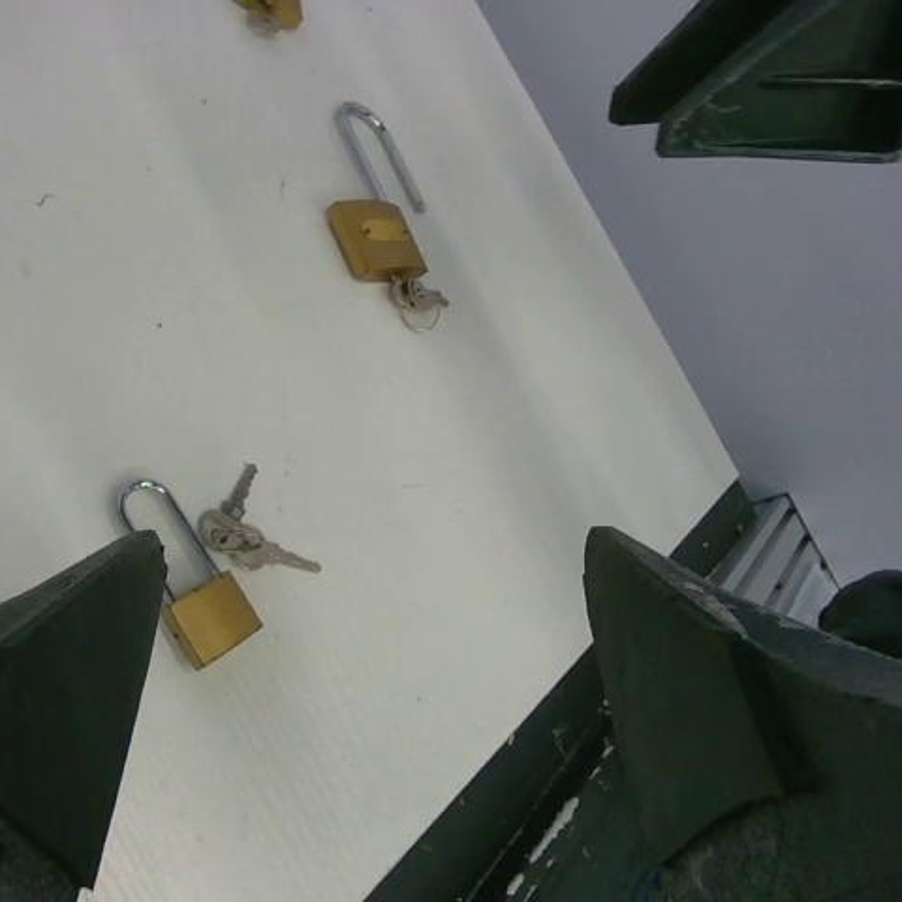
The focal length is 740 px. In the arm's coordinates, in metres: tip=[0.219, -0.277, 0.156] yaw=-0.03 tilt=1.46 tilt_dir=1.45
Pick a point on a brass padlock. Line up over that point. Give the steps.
Brass padlock: at (211, 621)
Spot straight below the gripper: (108, 683)
Gap right in the image ≈ 0.028 m
Gap up in the image ≈ 0.024 m
Image right, in the arm's axes = (cos(yaw), sin(yaw)) = (cos(-0.03), sin(-0.03)) = (1.000, -0.030)
Image up, in the arm's axes = (-sin(yaw), cos(yaw)) = (0.030, 1.000)
Move = gap right × image right + gap up × image up = 0.028 × (1.000, -0.030) + 0.024 × (0.030, 1.000) = (0.029, 0.023) m
Goal = tip + move = (0.219, -0.277) + (0.029, 0.023) = (0.248, -0.254) m
Length of the move = √(0.029² + 0.023²) = 0.037 m
Lined up to begin with (within 0.02 m)? 0.037 ≥ 0.02, so no
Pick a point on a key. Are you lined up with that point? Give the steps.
Key: at (269, 555)
Spot straight below the gripper: (108, 683)
Gap right in the image ≈ 0.056 m
Gap up in the image ≈ 0.060 m
Image right, in the arm's axes = (cos(yaw), sin(yaw)) = (cos(-0.03), sin(-0.03)) = (1.000, -0.030)
Image up, in the arm's axes = (-sin(yaw), cos(yaw)) = (0.030, 1.000)
Move = gap right × image right + gap up × image up = 0.056 × (1.000, -0.030) + 0.060 × (0.030, 1.000) = (0.058, 0.058) m
Goal = tip + move = (0.219, -0.277) + (0.058, 0.058) = (0.277, -0.219) m
Length of the move = √(0.058² + 0.058²) = 0.082 m
Lined up (within 0.02 m)? 0.082 ≥ 0.02, so no
